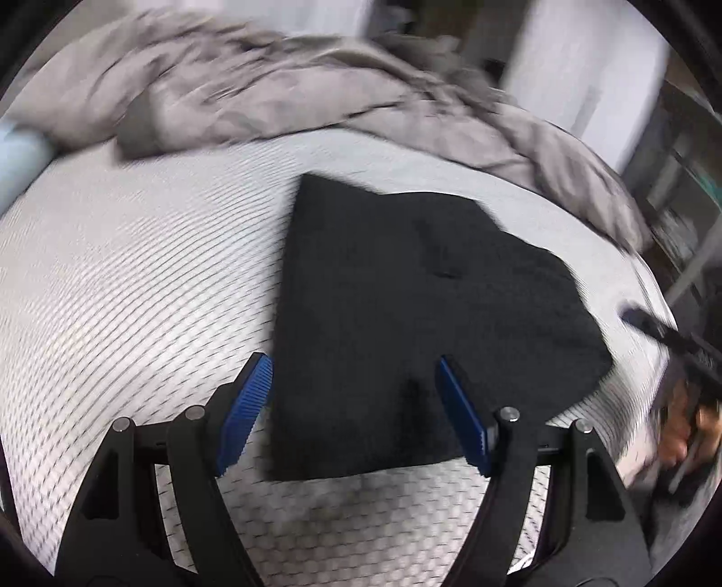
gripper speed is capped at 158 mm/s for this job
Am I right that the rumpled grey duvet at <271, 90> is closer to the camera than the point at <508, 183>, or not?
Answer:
yes
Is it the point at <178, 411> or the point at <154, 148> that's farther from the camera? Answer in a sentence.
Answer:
Of the point at <178, 411> and the point at <154, 148>, the camera is farther from the point at <154, 148>.
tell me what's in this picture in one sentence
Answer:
a black piece of fabric, maybe a garment, is spread on a white textured bed with a rumpled grey cover behind it, while a gripper with blue pads is in front and a hand holds another dark tool at the right.
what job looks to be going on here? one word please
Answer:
folding
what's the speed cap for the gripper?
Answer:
the gripper speed is capped at 158 mm/s.
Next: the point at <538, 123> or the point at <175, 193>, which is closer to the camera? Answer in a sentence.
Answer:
Of the point at <175, 193> and the point at <538, 123>, the one nearer the lens is the point at <175, 193>.
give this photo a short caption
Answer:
black cloth on a white bed
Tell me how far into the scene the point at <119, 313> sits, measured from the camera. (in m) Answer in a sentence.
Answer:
The camera is separated from the point at <119, 313> by 0.163 m.
